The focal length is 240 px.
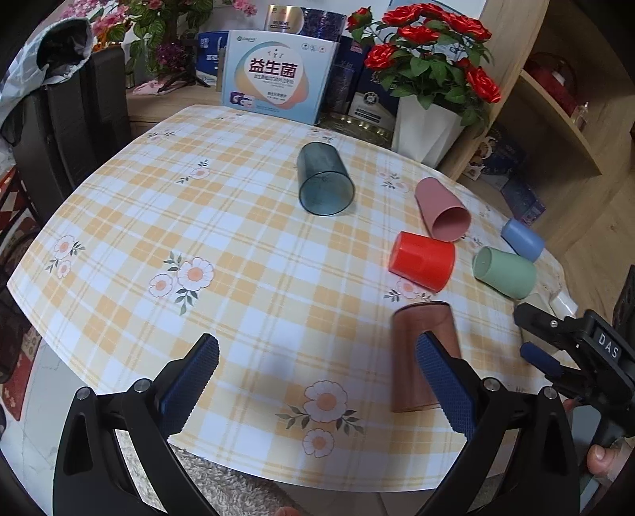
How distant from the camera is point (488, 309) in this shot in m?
0.30

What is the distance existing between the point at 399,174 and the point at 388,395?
0.41 meters

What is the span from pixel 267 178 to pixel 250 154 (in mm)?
76

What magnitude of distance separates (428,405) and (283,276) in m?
0.19

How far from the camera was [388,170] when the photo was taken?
449 millimetres

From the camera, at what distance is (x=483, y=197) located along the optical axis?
0.61 m

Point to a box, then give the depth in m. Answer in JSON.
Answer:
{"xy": [277, 76], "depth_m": 0.464}

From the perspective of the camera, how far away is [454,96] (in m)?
0.31

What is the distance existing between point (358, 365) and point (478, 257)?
27.3 cm

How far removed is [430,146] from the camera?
46.0cm

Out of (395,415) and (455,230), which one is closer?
(395,415)

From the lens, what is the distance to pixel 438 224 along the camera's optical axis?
37.2 cm

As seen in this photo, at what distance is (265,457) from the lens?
14.7cm

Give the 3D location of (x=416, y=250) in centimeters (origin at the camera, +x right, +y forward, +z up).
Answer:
(11.0, 25.4, 1.5)

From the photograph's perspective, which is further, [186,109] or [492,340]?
[186,109]

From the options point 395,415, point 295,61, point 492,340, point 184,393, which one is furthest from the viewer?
point 295,61

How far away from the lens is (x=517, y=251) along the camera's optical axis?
0.42 m

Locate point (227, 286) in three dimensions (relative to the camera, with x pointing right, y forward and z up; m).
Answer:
(-0.087, 0.228, -0.022)
